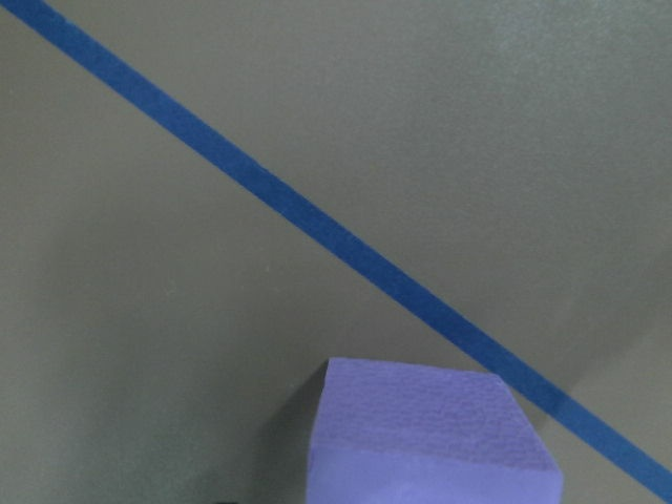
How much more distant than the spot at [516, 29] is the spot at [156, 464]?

Just about 0.037 metres.

